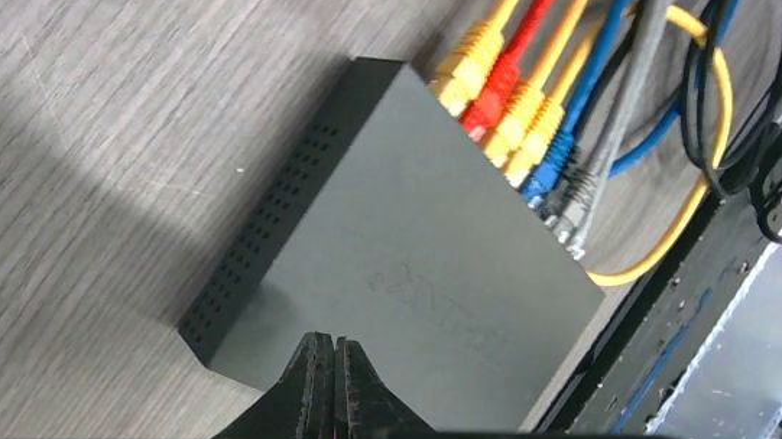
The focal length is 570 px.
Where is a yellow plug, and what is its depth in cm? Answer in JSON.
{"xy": [460, 78], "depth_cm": 17.4}
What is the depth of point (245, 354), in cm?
15.8
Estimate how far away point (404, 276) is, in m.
0.181
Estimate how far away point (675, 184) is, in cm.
32.8
